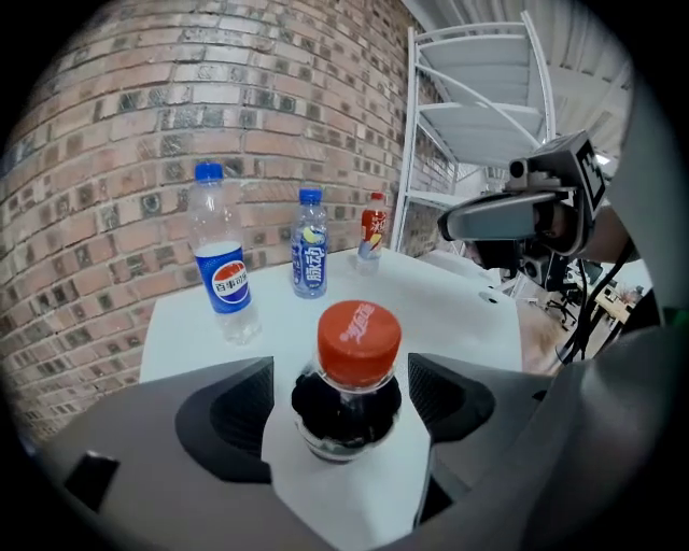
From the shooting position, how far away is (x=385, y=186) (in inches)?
26.87

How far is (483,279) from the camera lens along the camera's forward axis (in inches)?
34.62

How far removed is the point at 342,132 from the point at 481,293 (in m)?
0.670

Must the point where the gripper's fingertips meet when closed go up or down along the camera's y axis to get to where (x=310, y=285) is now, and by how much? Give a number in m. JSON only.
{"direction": "up", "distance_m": 0.029}

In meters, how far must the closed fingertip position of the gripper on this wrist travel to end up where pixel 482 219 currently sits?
0.134

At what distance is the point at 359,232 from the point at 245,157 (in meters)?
0.483

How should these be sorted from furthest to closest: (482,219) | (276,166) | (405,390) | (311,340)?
(276,166) > (311,340) > (405,390) > (482,219)

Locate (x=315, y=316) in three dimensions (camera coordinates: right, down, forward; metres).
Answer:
(-0.051, 0.079, 0.286)

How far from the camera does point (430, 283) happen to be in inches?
17.28

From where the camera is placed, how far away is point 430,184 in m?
0.984

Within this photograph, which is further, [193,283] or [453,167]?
[453,167]

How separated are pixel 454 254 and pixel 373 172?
47.19 inches

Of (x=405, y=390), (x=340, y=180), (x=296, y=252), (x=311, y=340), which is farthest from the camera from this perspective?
(x=340, y=180)

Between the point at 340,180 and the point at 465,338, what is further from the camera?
the point at 340,180

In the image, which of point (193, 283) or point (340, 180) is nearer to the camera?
point (193, 283)

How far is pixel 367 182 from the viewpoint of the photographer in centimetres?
60.0

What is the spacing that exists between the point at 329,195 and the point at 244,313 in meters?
0.451

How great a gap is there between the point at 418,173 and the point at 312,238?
3.018 ft

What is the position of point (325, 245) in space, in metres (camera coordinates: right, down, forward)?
(-0.035, -0.051, 0.298)

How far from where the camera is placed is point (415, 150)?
731 mm

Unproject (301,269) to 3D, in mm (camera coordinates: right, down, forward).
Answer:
(-80, -7, 301)

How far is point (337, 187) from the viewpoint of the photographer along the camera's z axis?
51.8cm

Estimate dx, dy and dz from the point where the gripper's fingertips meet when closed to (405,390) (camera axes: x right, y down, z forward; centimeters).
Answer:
(6.7, 9.1, 6.0)

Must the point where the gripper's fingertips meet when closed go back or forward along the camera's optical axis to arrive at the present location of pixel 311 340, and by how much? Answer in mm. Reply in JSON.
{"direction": "forward", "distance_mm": 126}

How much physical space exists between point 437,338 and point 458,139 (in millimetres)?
1202

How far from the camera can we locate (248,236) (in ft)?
1.265

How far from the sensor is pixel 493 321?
0.937 feet
